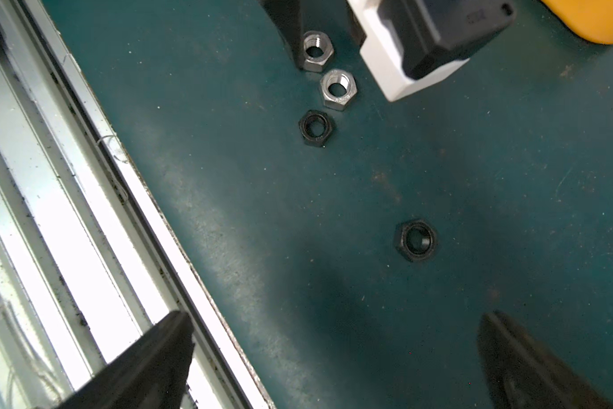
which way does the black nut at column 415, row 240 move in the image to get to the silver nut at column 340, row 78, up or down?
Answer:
Up.
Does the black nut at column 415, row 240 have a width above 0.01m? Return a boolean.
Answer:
True
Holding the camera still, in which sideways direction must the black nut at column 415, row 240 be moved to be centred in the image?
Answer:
Left.
